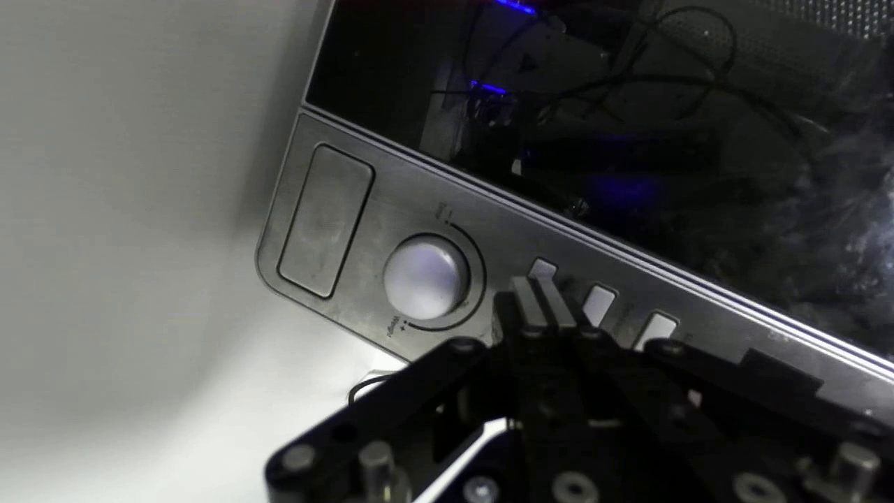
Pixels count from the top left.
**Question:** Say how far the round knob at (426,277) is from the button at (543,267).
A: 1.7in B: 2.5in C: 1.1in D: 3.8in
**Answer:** A: 1.7in

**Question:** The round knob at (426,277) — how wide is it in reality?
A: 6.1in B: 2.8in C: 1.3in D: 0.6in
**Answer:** C: 1.3in

